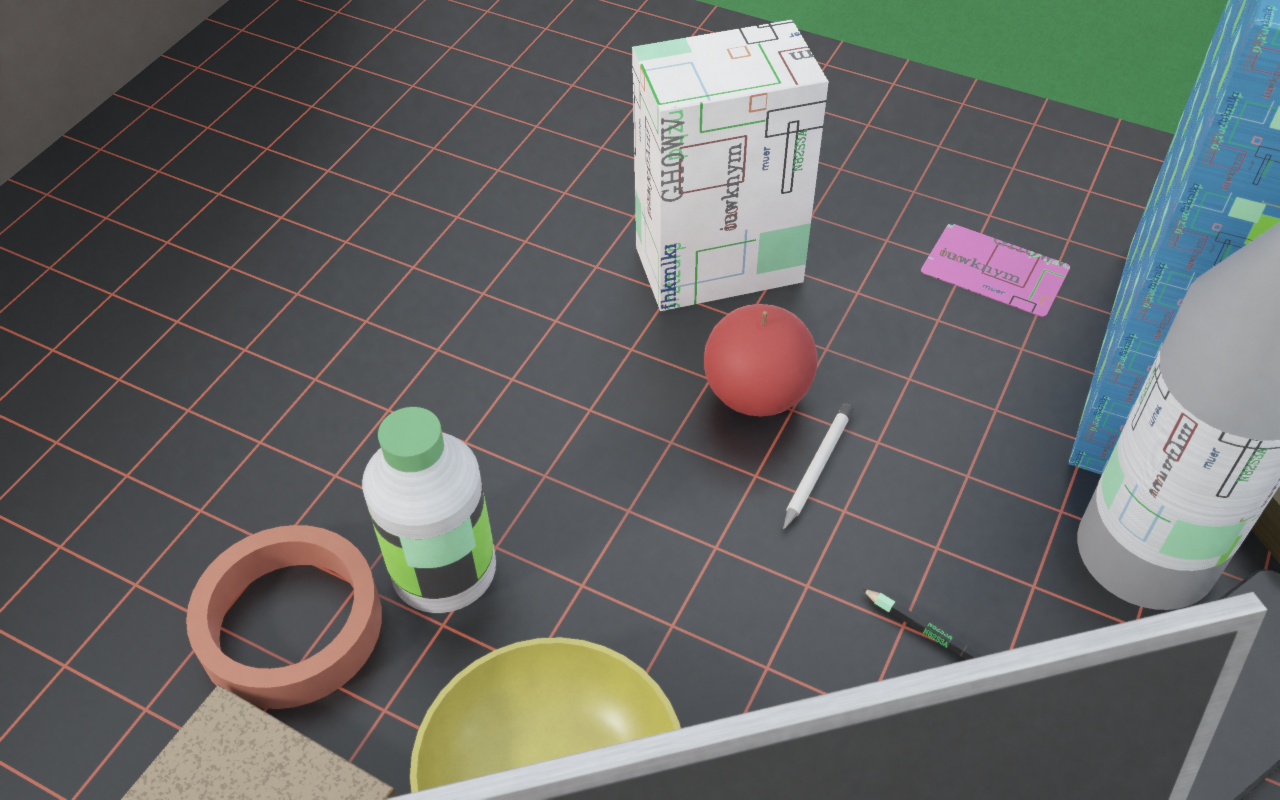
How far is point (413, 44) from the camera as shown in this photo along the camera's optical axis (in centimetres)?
101.0

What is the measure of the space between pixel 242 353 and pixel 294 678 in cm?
25.3

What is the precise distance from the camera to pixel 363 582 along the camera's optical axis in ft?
2.19

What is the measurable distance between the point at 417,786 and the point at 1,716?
235mm

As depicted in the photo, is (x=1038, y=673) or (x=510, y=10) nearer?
(x=1038, y=673)

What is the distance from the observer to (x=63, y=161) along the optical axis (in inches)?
36.40

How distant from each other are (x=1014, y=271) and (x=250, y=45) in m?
0.62

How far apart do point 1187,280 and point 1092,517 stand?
142 mm

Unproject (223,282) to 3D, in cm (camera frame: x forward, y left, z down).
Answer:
(84.4, 27.8, -7.8)

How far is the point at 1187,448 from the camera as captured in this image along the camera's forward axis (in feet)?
1.92

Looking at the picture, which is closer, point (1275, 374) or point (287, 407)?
point (1275, 374)

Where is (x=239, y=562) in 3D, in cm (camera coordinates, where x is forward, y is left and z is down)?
(68.0, 21.5, 8.7)

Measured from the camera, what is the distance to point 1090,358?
2.600ft

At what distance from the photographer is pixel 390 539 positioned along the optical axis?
0.64 m

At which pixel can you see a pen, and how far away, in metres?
[818, 463], 0.735 metres

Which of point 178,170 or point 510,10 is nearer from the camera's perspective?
point 178,170

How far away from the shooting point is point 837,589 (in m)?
0.69

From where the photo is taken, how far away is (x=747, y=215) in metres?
0.78
